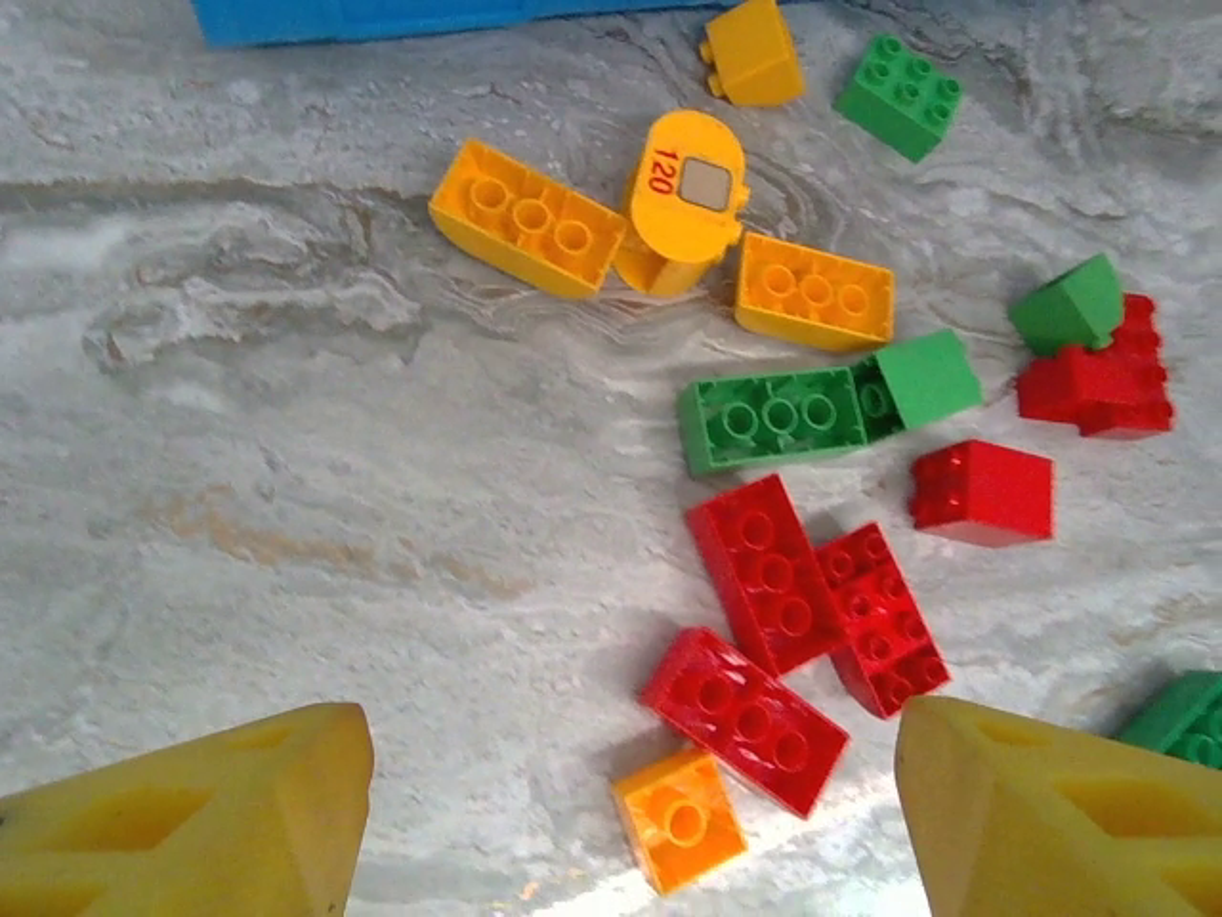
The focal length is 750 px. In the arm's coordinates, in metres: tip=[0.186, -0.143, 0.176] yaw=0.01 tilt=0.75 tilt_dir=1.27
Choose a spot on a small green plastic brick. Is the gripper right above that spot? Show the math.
Small green plastic brick: at (898, 96)
Spot straight below the gripper: (497, 693)
Offset right in the image ≈ 0.158 m
Offset up in the image ≈ 0.244 m
Image right, in the arm's axes = (cos(yaw), sin(yaw)) = (cos(0.01), sin(0.01)) = (1.000, 0.010)
Image up, in the arm's axes = (-sin(yaw), cos(yaw)) = (-0.010, 1.000)
Move = offset right × image right + offset up × image up = 0.158 × (1.000, 0.010) + 0.244 × (-0.010, 1.000) = (0.156, 0.246) m
Target = tip + move = (0.186, -0.143) + (0.156, 0.246) = (0.342, 0.103) m
Distance to move = √(0.156² + 0.246²) = 0.291 m
Lined up (within 0.02 m)? 0.291 ≥ 0.02, so no
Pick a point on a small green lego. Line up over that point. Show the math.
Small green lego: at (739, 421)
Spot straight below the gripper: (497, 693)
Offset right in the image ≈ 0.082 m
Offset up in the image ≈ 0.094 m
Image right, in the arm's axes = (cos(yaw), sin(yaw)) = (cos(0.01), sin(0.01)) = (1.000, 0.010)
Image up, in the arm's axes = (-sin(yaw), cos(yaw)) = (-0.010, 1.000)
Move = offset right × image right + offset up × image up = 0.082 × (1.000, 0.010) + 0.094 × (-0.010, 1.000) = (0.081, 0.095) m
Target = tip + move = (0.186, -0.143) + (0.081, 0.095) = (0.267, -0.048) m
Distance to move = √(0.081² + 0.095²) = 0.125 m
Lined up before moving (within 0.02 m)? 0.125 ≥ 0.02, so no
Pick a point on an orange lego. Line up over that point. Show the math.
Orange lego: at (499, 209)
Spot straight below the gripper: (497, 693)
Offset right in the image ≈ -0.008 m
Offset up in the image ≈ 0.162 m
Image right, in the arm's axes = (cos(yaw), sin(yaw)) = (cos(0.01), sin(0.01)) = (1.000, 0.010)
Image up, in the arm's axes = (-sin(yaw), cos(yaw)) = (-0.010, 1.000)
Move = offset right × image right + offset up × image up = -0.008 × (1.000, 0.010) + 0.162 × (-0.010, 1.000) = (-0.010, 0.162) m
Target = tip + move = (0.186, -0.143) + (-0.010, 0.162) = (0.176, 0.019) m
Distance to move = √((-0.010)² + 0.162²) = 0.162 m
Lined up before moving (within 0.02 m)? 0.162 ≥ 0.02, so no
